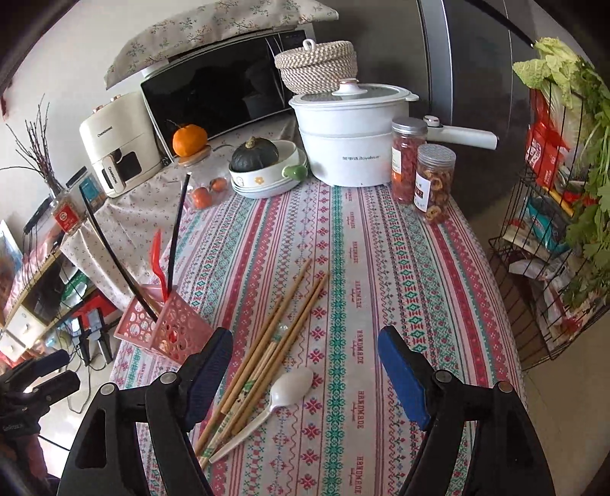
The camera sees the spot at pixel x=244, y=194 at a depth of 18 inches.
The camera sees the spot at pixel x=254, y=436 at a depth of 8 inches.
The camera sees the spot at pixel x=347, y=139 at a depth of 13 inches.
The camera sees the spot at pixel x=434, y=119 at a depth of 13 inches.
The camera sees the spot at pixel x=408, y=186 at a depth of 14 inches.
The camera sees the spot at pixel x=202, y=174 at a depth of 18 inches.
